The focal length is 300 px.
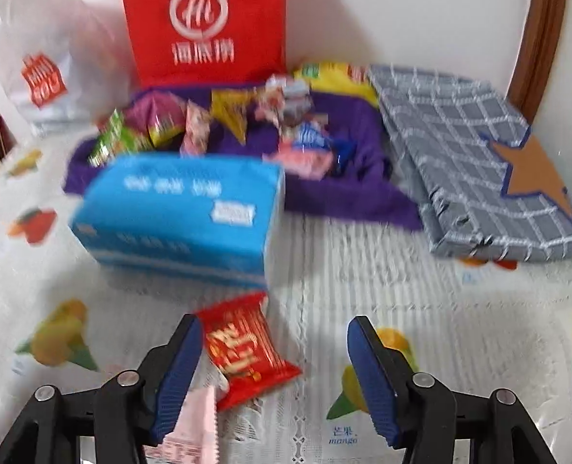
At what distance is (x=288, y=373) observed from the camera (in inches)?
6.34

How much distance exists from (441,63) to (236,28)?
375 mm

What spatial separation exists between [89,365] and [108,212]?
0.113 metres

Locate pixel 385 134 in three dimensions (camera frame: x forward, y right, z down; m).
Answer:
(0.368, 0.133, -0.130)

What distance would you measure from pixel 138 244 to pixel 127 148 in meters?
0.132

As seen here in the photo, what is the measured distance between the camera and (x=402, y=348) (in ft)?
0.615

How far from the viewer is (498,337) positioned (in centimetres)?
18.8

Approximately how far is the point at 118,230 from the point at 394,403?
19.0 cm

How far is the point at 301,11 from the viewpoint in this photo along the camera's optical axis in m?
0.400

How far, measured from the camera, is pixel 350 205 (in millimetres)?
253

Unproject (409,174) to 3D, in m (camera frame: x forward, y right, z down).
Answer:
(0.286, 0.127, -0.059)

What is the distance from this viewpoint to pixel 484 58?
0.407 meters

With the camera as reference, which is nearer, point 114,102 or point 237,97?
point 237,97

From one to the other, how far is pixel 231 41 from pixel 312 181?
0.841 ft

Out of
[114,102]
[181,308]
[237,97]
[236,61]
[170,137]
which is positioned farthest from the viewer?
[114,102]

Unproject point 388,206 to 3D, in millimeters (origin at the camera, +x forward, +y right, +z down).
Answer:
(252, 90, -23)

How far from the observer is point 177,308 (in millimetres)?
202

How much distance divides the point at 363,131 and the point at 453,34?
339mm

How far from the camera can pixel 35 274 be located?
21.1 cm

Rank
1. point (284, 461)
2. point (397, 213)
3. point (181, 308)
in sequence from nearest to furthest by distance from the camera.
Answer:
point (284, 461) → point (181, 308) → point (397, 213)

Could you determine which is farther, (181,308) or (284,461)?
(181,308)

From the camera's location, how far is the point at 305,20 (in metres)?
0.412
